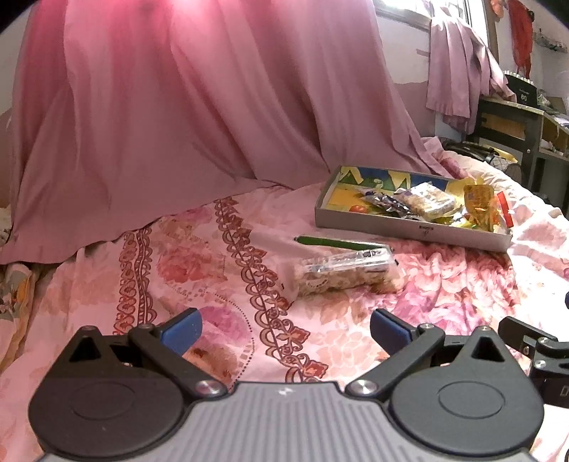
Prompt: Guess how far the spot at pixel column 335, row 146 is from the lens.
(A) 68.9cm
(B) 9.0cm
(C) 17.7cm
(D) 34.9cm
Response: (A) 68.9cm

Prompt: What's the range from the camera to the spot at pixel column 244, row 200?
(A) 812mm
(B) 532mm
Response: (B) 532mm

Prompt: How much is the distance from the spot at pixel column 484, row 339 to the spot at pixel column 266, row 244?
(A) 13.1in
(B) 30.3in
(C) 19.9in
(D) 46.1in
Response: (A) 13.1in

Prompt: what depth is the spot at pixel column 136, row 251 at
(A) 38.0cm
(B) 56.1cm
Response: (A) 38.0cm

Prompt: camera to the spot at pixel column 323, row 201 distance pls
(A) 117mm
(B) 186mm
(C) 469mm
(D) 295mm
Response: (C) 469mm

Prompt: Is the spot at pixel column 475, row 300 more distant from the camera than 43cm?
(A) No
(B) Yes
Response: (A) No

